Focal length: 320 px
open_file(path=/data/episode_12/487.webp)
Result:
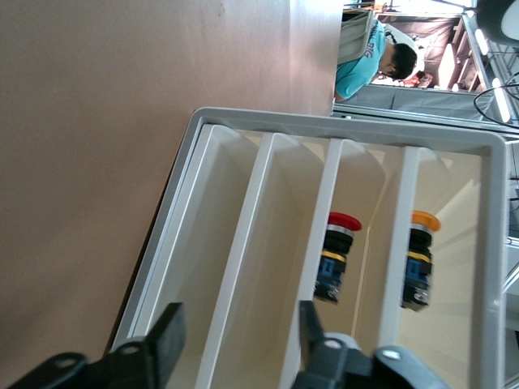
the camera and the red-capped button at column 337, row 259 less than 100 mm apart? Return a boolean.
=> false
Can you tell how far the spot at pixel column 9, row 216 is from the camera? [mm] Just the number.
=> 173
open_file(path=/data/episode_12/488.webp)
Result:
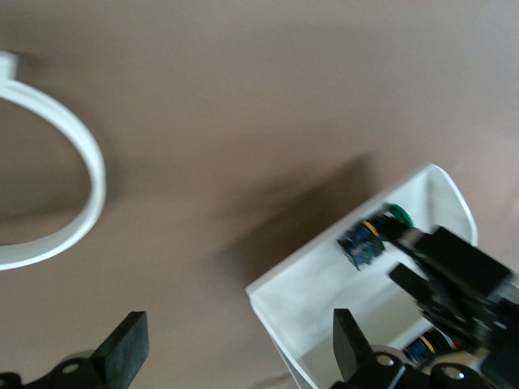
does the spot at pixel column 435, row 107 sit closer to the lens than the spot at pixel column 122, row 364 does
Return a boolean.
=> false
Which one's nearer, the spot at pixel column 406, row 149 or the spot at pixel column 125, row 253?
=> spot at pixel column 125, row 253
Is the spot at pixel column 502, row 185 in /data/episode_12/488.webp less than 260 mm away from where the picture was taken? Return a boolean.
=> false
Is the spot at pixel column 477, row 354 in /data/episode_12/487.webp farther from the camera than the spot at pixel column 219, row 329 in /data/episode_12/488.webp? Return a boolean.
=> false
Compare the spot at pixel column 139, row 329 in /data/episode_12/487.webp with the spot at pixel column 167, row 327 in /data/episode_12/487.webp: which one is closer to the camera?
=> spot at pixel column 167, row 327 in /data/episode_12/487.webp
